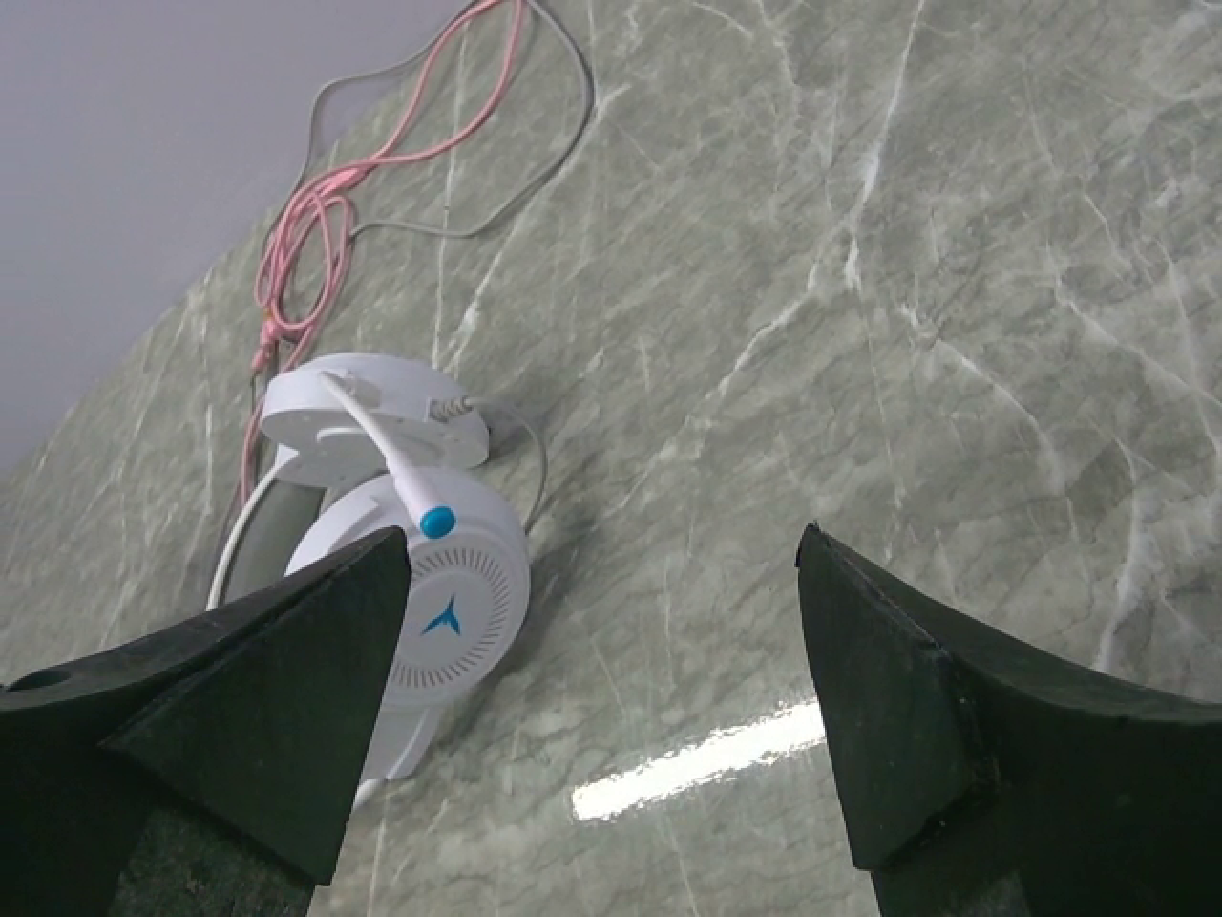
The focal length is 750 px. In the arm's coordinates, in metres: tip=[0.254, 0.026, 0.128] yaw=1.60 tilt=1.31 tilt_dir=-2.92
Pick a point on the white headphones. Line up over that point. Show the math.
White headphones: at (396, 400)
Spot straight below the gripper: (843, 628)
Error right in the picture ≈ -0.150 m
Error up in the picture ≈ 0.096 m
Picture right, in the arm's axes = (cos(yaw), sin(yaw)) = (cos(1.60), sin(1.60)) = (-0.029, 1.000)
Picture up, in the arm's axes = (-sin(yaw), cos(yaw)) = (-1.000, -0.029)
Move = error right × picture right + error up × picture up = -0.150 × (-0.029, 1.000) + 0.096 × (-1.000, -0.029) = (-0.092, -0.153) m
New position = tip + move = (0.254, 0.026) + (-0.092, -0.153) = (0.162, -0.127) m
Length of the move = √((-0.092)² + (-0.153)²) = 0.179 m
Lined up before moving (within 0.02 m)? 0.179 ≥ 0.02, so no
